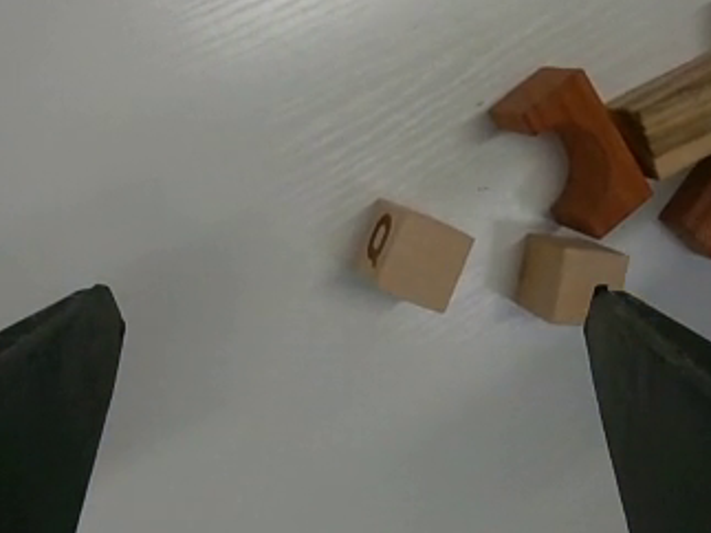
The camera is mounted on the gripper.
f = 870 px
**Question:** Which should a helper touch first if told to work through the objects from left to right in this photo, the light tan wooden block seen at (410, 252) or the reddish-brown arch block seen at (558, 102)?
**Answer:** the light tan wooden block

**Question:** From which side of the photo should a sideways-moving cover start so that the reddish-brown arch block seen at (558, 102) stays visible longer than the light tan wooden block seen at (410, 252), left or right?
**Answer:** left

